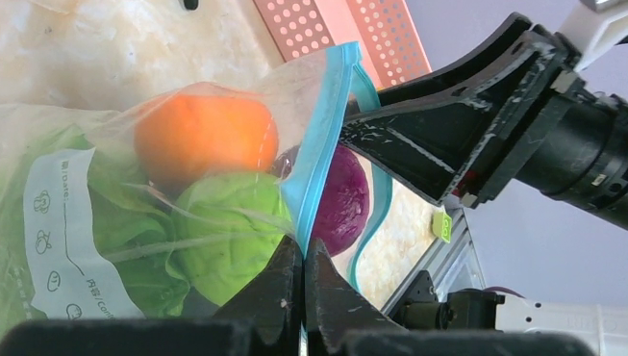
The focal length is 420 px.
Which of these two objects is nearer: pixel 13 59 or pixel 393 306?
pixel 13 59

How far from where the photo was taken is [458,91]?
0.723ft

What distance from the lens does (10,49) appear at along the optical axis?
296 millimetres

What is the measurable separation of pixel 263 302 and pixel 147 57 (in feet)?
1.158

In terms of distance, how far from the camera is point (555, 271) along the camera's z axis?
2.628 feet

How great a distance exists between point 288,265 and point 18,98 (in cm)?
28.9

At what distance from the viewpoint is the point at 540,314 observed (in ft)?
1.605

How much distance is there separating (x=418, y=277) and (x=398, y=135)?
49.4 cm

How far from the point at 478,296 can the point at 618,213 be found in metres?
0.335

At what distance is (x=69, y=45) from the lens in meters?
0.329

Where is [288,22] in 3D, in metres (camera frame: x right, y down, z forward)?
(-0.030, -0.178, 0.482)

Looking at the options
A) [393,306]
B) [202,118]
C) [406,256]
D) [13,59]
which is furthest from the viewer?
[406,256]

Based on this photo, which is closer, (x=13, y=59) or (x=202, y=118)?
(x=202, y=118)

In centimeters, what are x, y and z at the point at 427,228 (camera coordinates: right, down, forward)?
(20.0, 9.0, 73.9)

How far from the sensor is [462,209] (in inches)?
33.96

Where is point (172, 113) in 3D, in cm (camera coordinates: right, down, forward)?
(-7.3, -3.4, 21.4)

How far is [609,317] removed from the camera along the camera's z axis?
0.449 meters

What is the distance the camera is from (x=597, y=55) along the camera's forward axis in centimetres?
20.4

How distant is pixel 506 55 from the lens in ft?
0.683

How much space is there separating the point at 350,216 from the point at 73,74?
0.255 meters

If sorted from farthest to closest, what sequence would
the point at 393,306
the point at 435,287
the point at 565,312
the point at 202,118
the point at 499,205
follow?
1. the point at 499,205
2. the point at 435,287
3. the point at 393,306
4. the point at 565,312
5. the point at 202,118

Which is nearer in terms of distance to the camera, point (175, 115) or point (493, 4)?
point (175, 115)

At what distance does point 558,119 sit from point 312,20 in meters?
0.319
